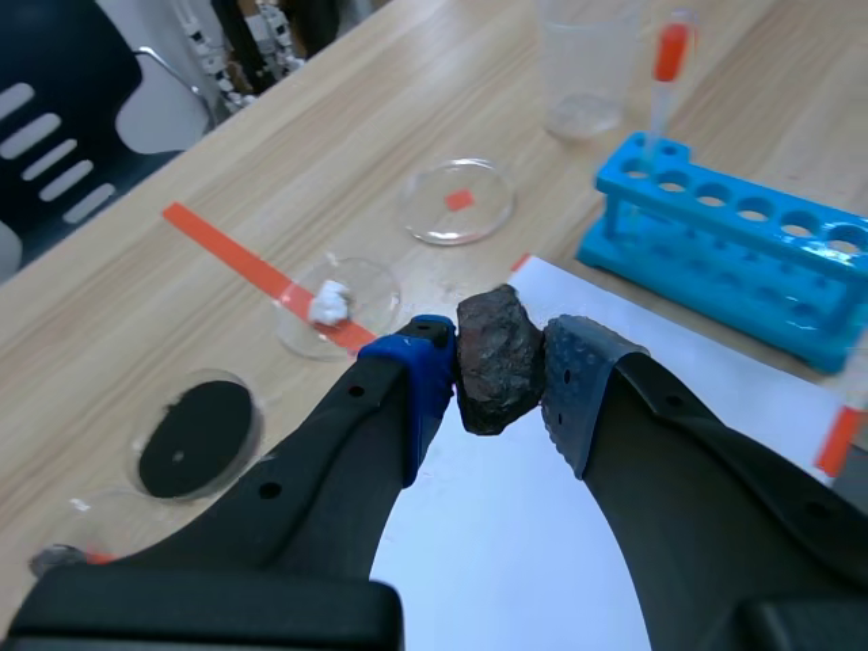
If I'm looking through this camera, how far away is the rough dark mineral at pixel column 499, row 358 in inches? 5.3 inches
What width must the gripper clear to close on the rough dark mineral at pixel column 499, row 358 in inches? 0.9 inches
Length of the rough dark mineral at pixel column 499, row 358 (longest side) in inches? 1.6 inches
